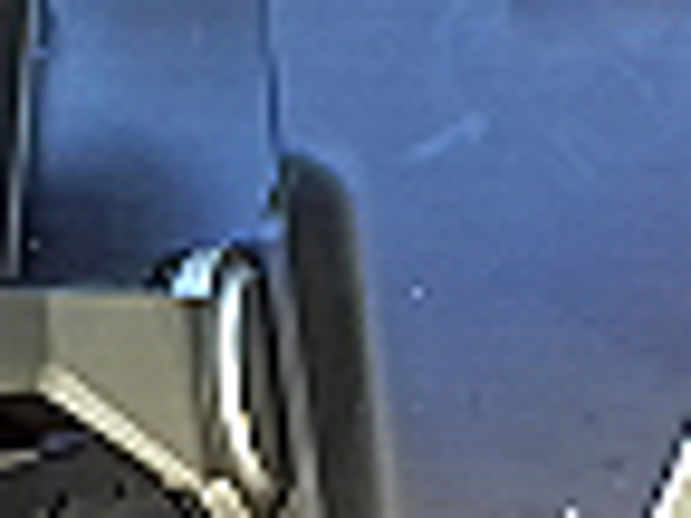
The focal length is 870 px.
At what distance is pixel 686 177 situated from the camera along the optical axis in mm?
393

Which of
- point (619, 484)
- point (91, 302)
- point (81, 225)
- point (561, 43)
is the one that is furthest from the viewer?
point (81, 225)

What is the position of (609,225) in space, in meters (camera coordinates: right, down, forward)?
(0.114, -0.015, 0.395)

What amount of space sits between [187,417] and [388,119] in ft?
0.60

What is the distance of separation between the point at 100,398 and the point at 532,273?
0.661 feet

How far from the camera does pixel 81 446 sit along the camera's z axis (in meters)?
0.29

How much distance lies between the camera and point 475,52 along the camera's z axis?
429 mm

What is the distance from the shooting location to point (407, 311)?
1.315 ft

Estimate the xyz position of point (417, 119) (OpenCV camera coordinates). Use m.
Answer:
(0.034, -0.068, 0.428)

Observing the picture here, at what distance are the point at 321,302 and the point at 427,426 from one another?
7.2 cm

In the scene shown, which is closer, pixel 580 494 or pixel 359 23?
pixel 580 494

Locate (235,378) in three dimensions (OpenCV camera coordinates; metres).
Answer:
(-0.045, 0.049, 0.352)

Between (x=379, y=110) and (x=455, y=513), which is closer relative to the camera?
(x=455, y=513)

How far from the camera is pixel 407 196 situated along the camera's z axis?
41.7 centimetres

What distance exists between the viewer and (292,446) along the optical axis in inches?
14.99

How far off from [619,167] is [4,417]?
279 millimetres

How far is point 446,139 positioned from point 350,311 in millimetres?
96

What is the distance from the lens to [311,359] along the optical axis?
395 mm

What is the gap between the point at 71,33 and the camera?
0.53 m

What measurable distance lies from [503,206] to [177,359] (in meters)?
0.17

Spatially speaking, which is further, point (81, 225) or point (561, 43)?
point (81, 225)

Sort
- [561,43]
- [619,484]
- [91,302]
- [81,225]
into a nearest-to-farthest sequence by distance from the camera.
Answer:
[91,302] < [619,484] < [561,43] < [81,225]

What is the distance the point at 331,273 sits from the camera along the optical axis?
16.15 inches
